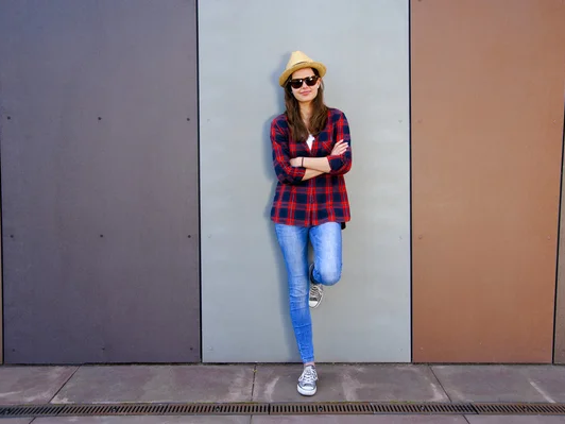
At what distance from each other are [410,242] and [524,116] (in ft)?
4.12

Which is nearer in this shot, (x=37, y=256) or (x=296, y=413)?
(x=296, y=413)

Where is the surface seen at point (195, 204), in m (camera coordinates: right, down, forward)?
(-0.65, -0.06, 3.62)

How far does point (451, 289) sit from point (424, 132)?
1198mm

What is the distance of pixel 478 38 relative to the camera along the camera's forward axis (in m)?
3.50

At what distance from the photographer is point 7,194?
362 cm

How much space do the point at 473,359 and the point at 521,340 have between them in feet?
1.30

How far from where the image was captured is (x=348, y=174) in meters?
3.59

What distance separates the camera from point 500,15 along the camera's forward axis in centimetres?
348

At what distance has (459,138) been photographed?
140 inches

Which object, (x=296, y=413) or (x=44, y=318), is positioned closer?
(x=296, y=413)

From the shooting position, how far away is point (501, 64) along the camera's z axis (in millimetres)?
3513

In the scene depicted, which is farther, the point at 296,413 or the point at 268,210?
the point at 268,210

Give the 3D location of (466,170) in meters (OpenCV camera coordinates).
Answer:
(1.38, -0.31, 3.57)

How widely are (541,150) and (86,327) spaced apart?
12.0ft

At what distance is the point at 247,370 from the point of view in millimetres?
3584

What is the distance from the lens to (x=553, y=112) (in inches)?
139

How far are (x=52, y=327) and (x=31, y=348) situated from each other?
219mm

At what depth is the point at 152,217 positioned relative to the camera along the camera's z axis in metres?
3.62

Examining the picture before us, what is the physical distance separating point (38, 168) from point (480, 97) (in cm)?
332

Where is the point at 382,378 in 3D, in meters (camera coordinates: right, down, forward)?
(0.72, 1.19, 3.43)
